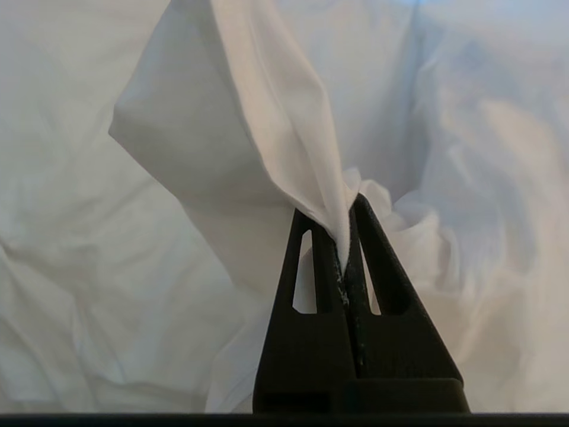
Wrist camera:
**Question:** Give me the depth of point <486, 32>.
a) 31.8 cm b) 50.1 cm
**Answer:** b

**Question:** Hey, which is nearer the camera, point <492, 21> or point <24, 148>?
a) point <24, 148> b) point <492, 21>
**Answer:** a

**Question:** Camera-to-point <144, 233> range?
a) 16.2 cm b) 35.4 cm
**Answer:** b

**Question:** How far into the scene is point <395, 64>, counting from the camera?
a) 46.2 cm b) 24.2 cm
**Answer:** a

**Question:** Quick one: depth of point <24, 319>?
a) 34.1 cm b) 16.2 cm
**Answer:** a

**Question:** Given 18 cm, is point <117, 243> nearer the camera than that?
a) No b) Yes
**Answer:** a

